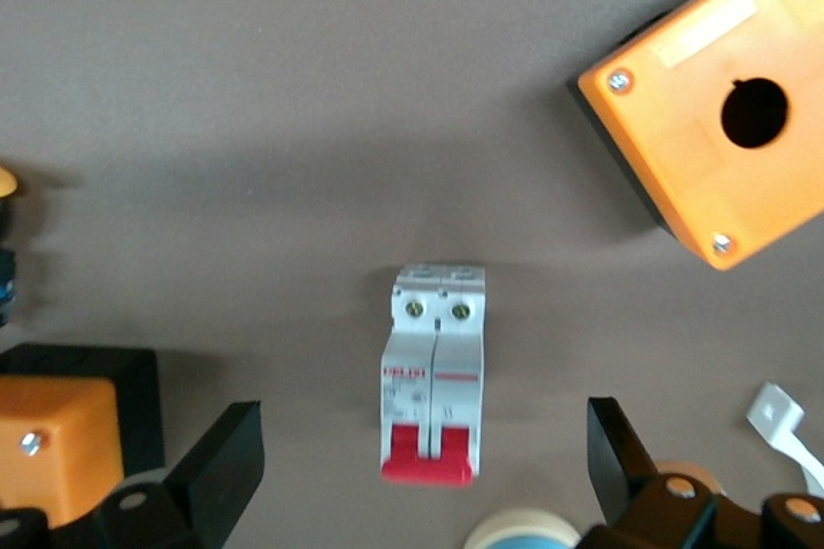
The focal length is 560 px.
**Question:** In this image, is the breaker @ <434, 352> less than 3in from the tips of the fingers? Write 1 for yes and 0 for no.
**Answer:** 1

